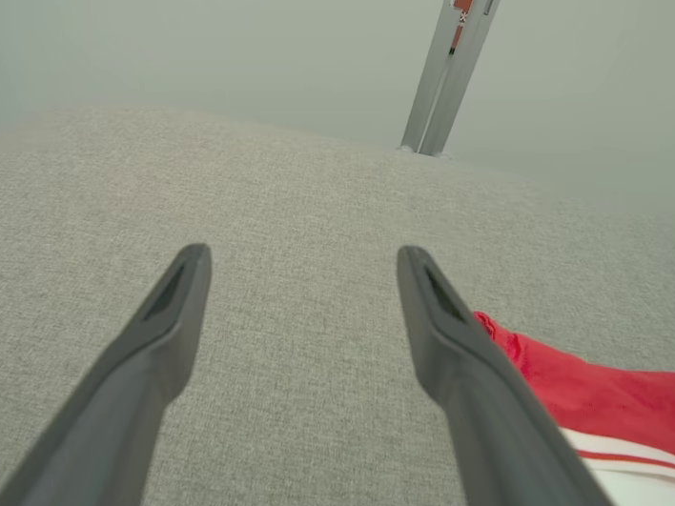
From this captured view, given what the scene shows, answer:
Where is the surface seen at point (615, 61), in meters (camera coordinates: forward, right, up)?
(0.743, 0.426, 0.296)

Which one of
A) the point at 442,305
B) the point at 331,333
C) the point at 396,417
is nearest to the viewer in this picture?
the point at 442,305

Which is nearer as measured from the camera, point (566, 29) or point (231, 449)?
point (231, 449)

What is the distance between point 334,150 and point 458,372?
39.6 centimetres

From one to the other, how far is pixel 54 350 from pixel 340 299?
0.506ft

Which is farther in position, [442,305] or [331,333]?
[331,333]

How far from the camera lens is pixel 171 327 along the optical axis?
78 millimetres

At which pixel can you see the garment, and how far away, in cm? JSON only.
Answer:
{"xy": [635, 403], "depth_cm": 23.7}

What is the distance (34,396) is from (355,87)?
0.682 m

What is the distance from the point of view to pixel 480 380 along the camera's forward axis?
76 millimetres

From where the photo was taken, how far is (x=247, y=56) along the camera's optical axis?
73.3 cm

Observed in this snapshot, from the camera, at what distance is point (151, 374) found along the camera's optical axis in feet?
0.239

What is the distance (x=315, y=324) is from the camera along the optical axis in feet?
0.855

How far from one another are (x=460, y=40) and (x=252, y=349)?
2.166 feet

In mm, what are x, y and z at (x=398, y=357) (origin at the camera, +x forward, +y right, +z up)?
(255, 32, -56)

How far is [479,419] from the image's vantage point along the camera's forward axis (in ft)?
0.237

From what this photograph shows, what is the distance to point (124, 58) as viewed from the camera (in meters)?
0.728

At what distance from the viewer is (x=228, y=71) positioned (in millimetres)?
747
